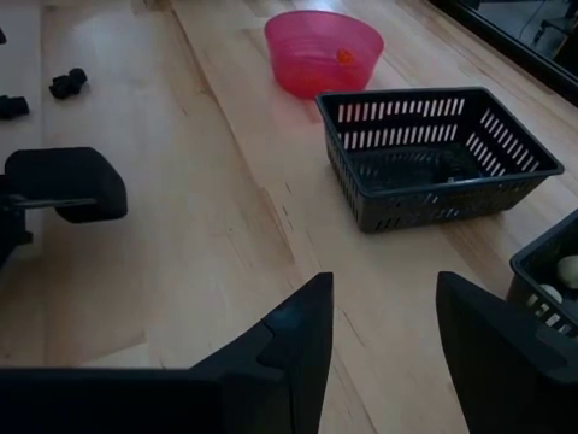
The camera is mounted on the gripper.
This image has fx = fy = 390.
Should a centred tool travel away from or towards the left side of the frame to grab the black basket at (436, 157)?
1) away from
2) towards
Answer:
1
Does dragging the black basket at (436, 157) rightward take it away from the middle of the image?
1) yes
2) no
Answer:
1
